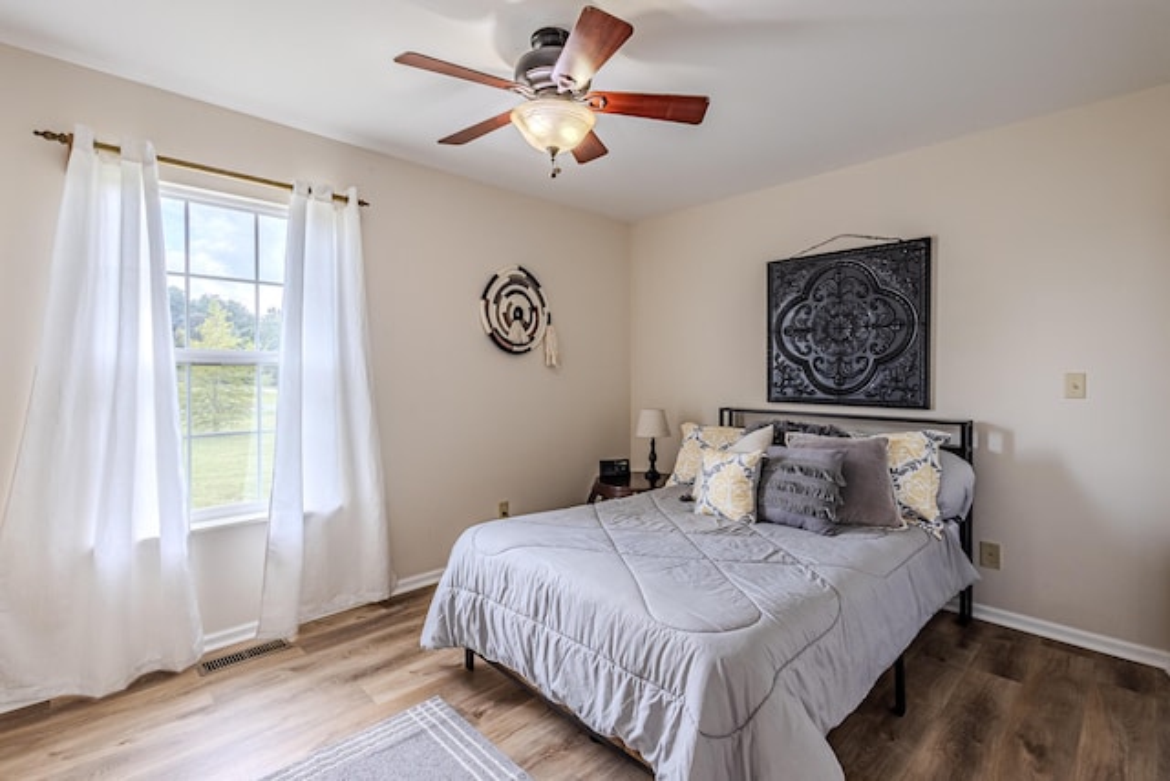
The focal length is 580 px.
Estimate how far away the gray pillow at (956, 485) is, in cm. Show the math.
Opposite edges: (953, 452), (949, 520)
True span ~ 31.1 cm
Apparent span = sqrt((953 - 949)**2 + (520 - 452)**2) = 68 px
Distance from the camera = focal length * true span / apparent span = 580 * 31.1 / 68 = 265.3 cm
